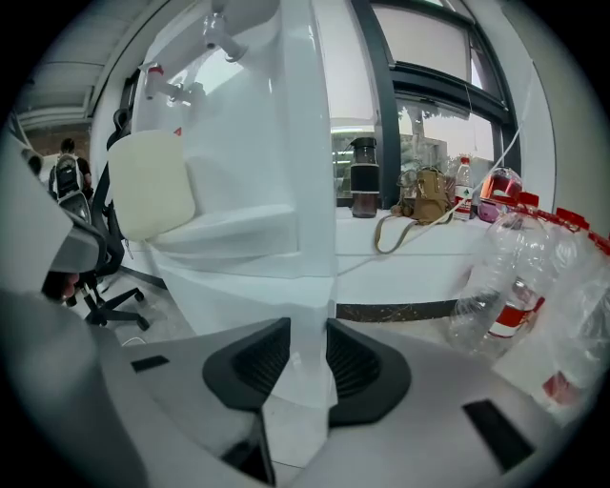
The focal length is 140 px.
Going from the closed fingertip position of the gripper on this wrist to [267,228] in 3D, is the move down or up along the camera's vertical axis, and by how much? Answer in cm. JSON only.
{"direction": "up", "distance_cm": 6.6}

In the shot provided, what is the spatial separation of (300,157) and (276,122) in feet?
0.17

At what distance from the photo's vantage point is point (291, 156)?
90mm

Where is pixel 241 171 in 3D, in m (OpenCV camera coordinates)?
(-0.064, -0.073, 0.124)

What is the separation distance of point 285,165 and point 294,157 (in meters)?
0.02

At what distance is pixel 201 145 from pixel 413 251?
51.8 centimetres

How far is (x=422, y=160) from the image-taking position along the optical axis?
637mm

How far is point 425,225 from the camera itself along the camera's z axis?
1.116ft

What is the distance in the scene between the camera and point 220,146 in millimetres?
127

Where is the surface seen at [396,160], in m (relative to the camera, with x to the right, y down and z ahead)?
(0.366, -0.351, 0.481)

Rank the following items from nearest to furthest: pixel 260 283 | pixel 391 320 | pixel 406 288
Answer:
1. pixel 260 283
2. pixel 406 288
3. pixel 391 320

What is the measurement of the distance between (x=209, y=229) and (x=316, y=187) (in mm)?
82

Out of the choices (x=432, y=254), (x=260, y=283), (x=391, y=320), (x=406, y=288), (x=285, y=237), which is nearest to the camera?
(x=285, y=237)

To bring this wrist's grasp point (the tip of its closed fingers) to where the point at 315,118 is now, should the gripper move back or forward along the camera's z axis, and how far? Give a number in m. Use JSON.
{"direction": "back", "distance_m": 0.031}

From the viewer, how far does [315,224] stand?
4.08 inches

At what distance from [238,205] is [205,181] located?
53 millimetres

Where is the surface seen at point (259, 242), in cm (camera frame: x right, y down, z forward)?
(-3.6, -0.3, 10.5)

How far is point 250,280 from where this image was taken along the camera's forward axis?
13.2cm

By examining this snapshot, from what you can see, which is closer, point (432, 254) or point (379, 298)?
point (432, 254)

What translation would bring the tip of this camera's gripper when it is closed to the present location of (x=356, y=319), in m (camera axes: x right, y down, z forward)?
(0.196, 0.226, 0.394)

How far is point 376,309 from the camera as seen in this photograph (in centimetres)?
46.6

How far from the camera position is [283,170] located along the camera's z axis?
0.11m

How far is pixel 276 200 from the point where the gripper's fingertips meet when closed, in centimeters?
9.8

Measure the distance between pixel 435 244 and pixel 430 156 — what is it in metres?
0.68

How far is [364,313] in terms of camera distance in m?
0.48

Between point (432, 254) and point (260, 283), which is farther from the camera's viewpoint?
point (432, 254)
